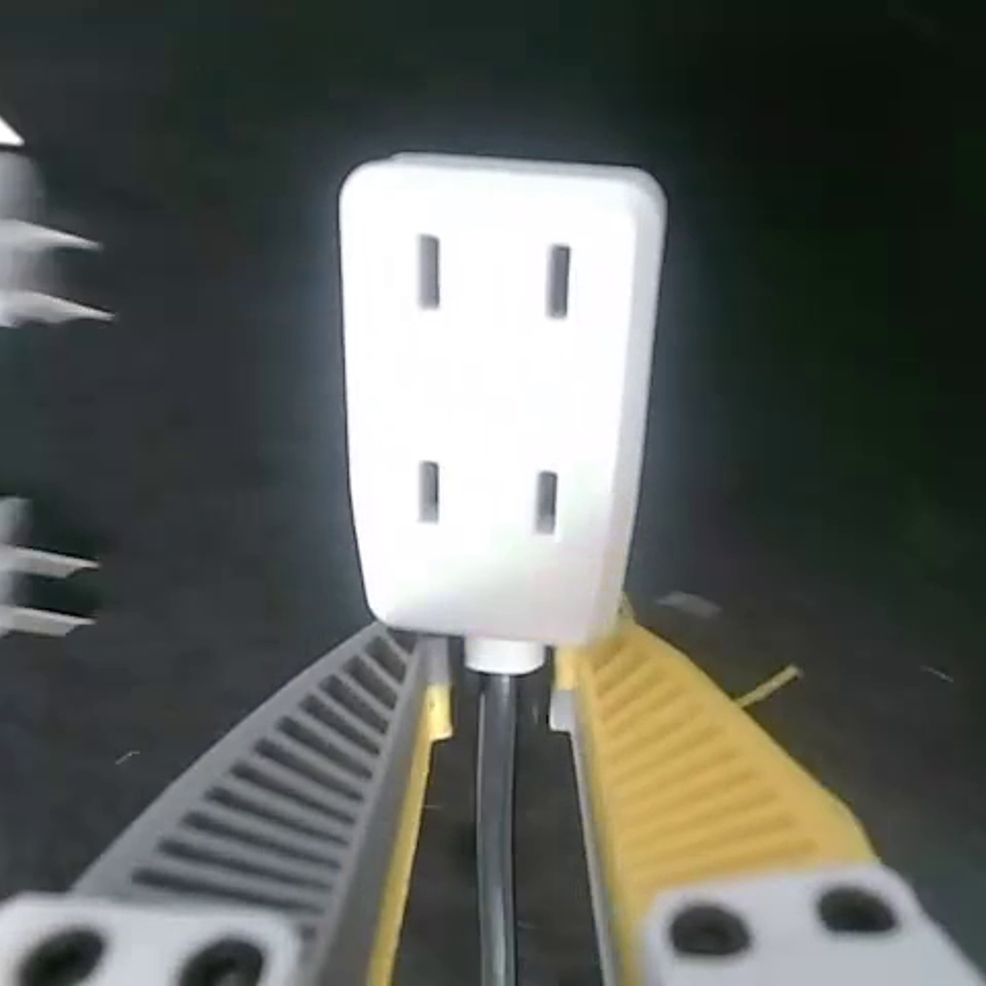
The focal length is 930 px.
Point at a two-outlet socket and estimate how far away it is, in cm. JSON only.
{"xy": [500, 391], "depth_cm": 10.7}
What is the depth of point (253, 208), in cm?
14.5
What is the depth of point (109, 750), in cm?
18.8
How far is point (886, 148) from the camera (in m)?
0.125
